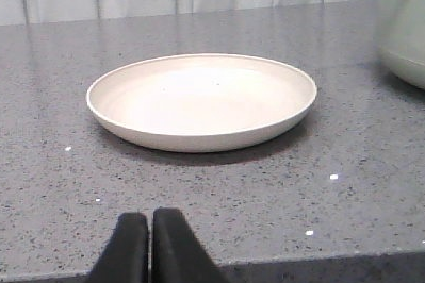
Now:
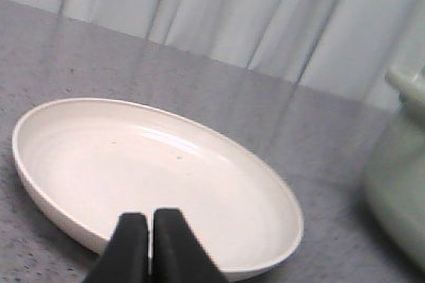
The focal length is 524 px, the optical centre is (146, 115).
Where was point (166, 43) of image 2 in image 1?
[194, 10]
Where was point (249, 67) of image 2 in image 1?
[274, 4]
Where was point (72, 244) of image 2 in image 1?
[151, 152]
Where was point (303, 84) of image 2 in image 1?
[326, 2]
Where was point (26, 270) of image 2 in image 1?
[123, 173]
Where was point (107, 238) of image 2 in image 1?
[168, 133]
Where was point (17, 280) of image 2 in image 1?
[120, 178]
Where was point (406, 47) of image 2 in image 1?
out of view
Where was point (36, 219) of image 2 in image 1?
[122, 146]
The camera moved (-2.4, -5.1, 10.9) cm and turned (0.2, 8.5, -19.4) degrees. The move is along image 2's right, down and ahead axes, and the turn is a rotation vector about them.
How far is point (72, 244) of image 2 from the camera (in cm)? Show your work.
Match in image 1: (151, 152)
Lens distortion: small
Corrected for the turn = (151, 152) rotated by (-0.2, -8.5, 19.4) degrees = (61, 141)
Parallax in y = 141 - 244 = -103 px
Pixels from centre = 141 - 115 = 26 px
Depth = (focal length * move down - pixels from centre * move ahead) / parallax = (524 * (-5.1) - 26 * 10.9) / (-103) = (-2672.4 - 283.4) / (-103) = -2955.8 / (-103) = 28.7 cm
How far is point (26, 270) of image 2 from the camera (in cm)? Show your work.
Match in image 1: (123, 173)
Lens distortion: small
Corrected for the turn = (123, 173) rotated by (-0.2, -8.5, 19.4) degrees = (27, 152)
Parallax in y = 152 - 270 = -118 px
Pixels from centre = 152 - 115 = 37 px
Depth = (focal length * move down - pixels from centre * move ahead) / parallax = (524 * (-5.1) - 37 * 10.9) / (-118) = (-2672.4 - 403.3) / (-118) = -3075.7 / (-118) = 26.1 cm
